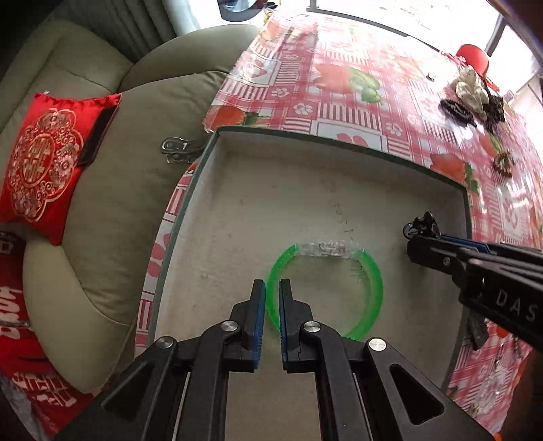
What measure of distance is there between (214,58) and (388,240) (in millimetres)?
474

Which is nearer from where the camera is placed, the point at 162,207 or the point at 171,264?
the point at 171,264

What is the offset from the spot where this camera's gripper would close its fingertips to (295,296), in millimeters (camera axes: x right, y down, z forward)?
(15, 9, 4)

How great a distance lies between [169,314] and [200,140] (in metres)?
0.165

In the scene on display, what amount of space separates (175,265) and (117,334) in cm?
29.9

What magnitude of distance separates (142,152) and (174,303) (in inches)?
11.78

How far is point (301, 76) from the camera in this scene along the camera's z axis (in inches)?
7.92

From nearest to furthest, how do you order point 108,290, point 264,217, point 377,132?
point 264,217 → point 377,132 → point 108,290

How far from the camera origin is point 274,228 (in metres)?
0.149

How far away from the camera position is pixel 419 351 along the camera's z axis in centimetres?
11.5

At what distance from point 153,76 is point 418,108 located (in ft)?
2.010

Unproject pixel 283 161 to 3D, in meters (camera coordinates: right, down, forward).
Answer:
(0.008, -0.054, 0.157)

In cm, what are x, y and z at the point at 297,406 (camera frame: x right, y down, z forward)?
(1.7, 12.8, 11.3)

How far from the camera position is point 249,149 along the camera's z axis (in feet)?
0.504

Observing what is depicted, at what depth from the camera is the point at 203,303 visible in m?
0.139

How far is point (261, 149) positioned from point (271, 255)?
0.080m

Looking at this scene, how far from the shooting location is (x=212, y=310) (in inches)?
5.40

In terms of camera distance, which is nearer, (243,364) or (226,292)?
(243,364)

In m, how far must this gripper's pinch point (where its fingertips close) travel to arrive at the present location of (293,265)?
0.020

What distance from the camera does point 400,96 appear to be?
0.612 feet

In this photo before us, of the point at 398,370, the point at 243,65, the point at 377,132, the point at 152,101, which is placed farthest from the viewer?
the point at 152,101

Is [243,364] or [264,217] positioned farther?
[264,217]

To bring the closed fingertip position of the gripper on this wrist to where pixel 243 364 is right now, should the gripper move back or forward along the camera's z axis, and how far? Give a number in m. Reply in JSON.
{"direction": "back", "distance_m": 0.065}

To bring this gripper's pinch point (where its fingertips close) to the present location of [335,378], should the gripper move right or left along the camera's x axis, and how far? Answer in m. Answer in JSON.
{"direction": "right", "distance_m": 0.019}

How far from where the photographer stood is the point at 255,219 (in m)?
0.152

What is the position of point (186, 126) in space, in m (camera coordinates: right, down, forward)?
(-0.152, -0.184, 0.309)

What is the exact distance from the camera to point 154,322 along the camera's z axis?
109 millimetres
